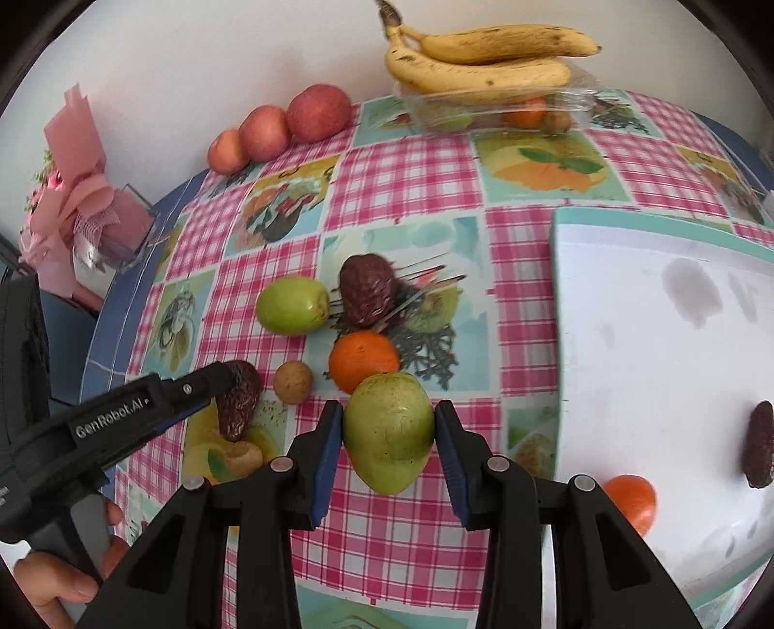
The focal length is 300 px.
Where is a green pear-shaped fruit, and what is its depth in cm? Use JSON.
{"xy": [388, 413], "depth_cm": 10.7}
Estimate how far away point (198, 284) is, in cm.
26.5
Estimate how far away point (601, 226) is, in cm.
13.3
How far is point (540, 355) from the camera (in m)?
0.14
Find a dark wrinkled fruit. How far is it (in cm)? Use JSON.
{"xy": [237, 405], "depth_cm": 16.7}
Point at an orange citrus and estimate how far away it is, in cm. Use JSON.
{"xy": [361, 354], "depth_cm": 14.6}
